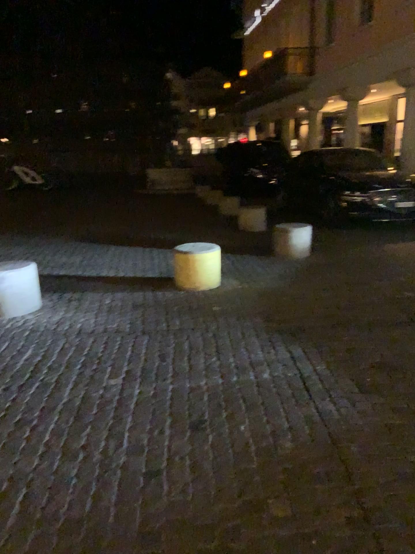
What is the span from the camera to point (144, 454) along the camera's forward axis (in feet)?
7.20

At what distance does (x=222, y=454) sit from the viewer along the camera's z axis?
219 cm

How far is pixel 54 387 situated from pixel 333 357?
186cm

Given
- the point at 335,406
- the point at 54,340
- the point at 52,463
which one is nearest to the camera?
the point at 52,463

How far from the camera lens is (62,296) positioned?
15.3 feet

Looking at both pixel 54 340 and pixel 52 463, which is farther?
pixel 54 340

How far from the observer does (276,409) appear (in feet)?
8.38

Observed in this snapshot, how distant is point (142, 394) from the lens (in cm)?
275

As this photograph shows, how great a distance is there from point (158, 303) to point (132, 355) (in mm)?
1188

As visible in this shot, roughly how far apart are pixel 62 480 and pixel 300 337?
210 centimetres

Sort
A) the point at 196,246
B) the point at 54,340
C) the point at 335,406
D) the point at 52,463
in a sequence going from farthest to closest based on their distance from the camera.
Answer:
the point at 196,246 → the point at 54,340 → the point at 335,406 → the point at 52,463

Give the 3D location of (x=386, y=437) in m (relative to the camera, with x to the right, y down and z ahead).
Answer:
(0.90, 0.83, 2.28)

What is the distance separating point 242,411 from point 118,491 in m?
0.83

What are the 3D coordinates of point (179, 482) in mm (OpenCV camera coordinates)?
(-119, 925, 2008)

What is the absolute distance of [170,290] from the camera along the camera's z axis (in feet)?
15.8

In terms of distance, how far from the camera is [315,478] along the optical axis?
6.63ft

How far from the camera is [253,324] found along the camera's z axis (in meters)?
3.88

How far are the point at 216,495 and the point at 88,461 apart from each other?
636 millimetres

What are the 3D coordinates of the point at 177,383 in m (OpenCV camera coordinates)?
(-0.18, 0.70, 2.88)

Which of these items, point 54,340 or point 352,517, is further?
point 54,340

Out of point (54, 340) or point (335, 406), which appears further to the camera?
point (54, 340)

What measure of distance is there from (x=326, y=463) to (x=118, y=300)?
2.86m

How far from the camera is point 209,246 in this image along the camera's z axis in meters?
4.98
